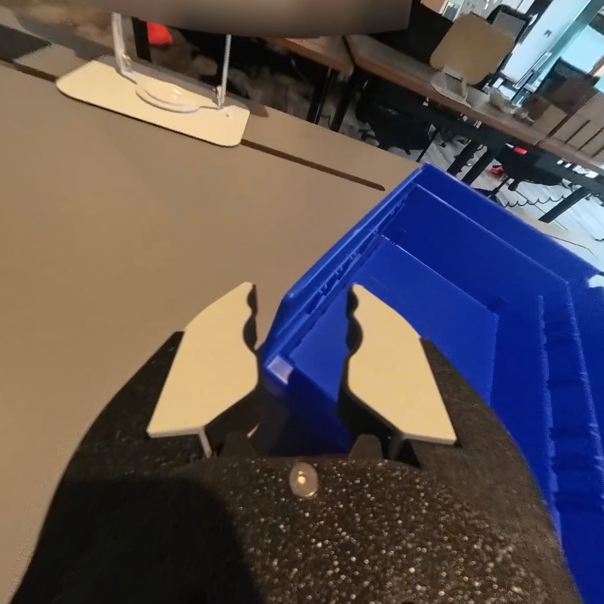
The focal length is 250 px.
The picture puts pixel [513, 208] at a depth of 2.53 m.
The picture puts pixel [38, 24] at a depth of 0.39 m.
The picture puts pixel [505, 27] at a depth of 1.66 m.
